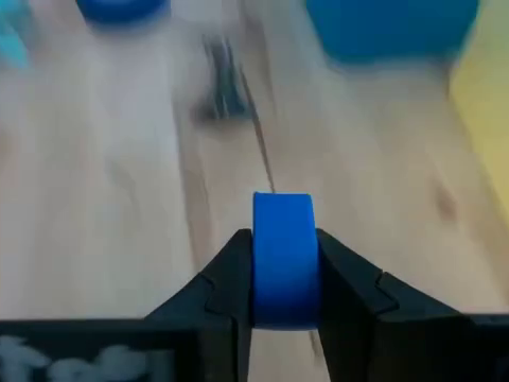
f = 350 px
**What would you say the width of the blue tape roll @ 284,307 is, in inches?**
Just about 0.7 in.

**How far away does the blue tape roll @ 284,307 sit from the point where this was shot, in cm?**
Roughly 8.2 cm from the viewpoint.

